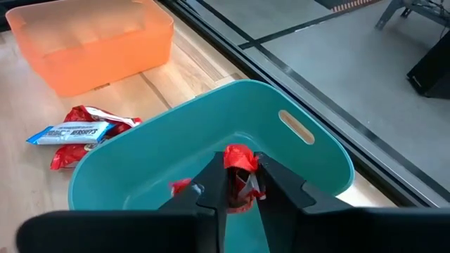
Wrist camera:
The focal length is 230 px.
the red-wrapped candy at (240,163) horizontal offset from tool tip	Left by 0.4 cm
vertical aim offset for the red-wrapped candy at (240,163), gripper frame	Up by 0.7 cm
